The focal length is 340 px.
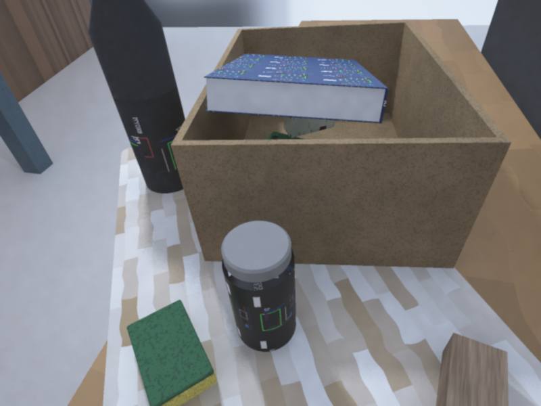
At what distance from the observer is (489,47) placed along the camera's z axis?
1.17 m

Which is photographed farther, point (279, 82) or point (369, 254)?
point (369, 254)

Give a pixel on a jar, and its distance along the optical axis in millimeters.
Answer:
[261,283], 265 millimeters

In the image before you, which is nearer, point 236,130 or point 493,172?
point 493,172

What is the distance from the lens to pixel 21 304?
1.42 meters

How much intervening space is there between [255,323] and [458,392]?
169 mm

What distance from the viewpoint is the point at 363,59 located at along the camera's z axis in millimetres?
627

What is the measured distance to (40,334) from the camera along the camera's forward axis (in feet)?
4.29

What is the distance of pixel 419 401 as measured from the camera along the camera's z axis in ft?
0.97

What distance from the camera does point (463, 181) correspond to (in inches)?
12.53

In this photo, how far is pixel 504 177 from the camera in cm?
52.3

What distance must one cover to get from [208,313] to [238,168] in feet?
0.54

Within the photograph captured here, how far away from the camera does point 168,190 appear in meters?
0.54

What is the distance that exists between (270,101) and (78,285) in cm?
149.1

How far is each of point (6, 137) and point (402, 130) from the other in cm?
228.4

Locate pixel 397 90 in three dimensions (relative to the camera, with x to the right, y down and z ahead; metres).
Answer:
(0.234, -0.208, 0.627)

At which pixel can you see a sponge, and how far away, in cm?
(170, 356), 31.3 cm

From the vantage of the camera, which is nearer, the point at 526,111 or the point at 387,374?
the point at 387,374

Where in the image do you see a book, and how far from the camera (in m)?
[297, 88], 0.318 m

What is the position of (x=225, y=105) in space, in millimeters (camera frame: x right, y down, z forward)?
(-44, -95, 332)
